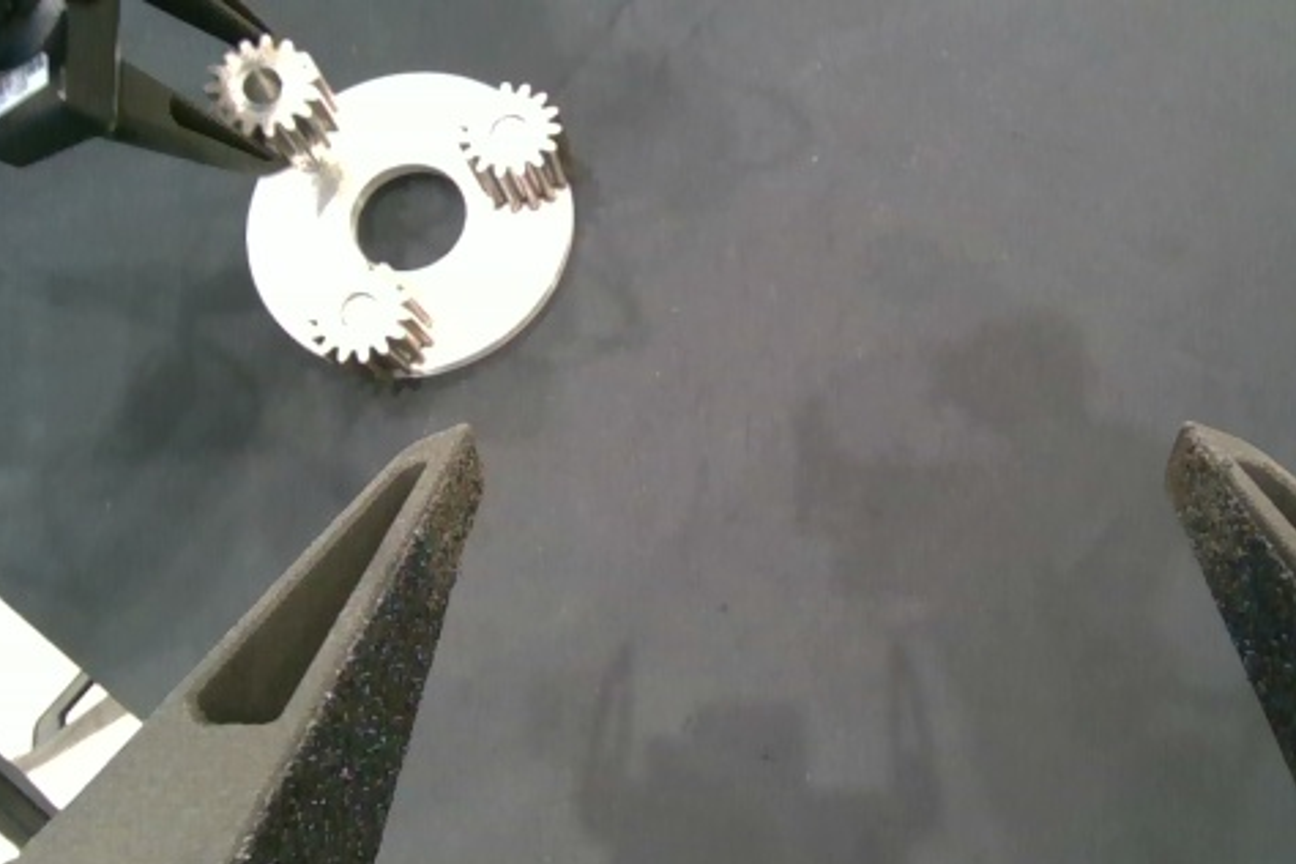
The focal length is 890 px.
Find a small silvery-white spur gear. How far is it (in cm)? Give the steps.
Location: (375, 332)
Endpoints: (342, 295), (413, 367)
Size in the image = sqrt((413 - 342)^2 + (367 - 295)^2) = 101 px
Actual size: about 4.2 cm
Distance = focal length * actual size / size in the image = 890 * 4.2 / 101 = 37.0 cm
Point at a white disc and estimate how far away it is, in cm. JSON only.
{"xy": [485, 291], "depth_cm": 36.4}
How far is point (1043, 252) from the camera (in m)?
0.37
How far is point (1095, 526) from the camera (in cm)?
35.1
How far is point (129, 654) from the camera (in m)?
0.35
